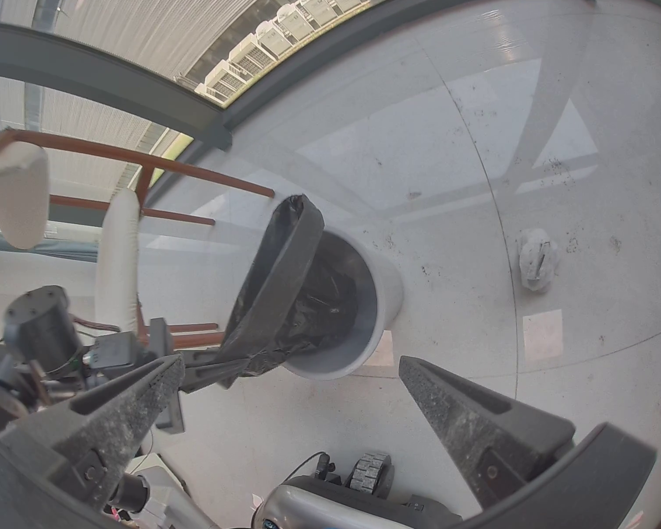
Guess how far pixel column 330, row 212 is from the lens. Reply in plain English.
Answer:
58.6 centimeters or so.
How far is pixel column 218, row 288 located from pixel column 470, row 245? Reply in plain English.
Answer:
That's roughly 82.5 centimeters.
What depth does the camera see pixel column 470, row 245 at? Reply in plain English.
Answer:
That's 43.0 centimeters.
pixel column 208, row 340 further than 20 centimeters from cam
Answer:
Yes.
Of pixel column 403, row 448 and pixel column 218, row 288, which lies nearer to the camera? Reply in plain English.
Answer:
Pixel column 403, row 448, it seems.
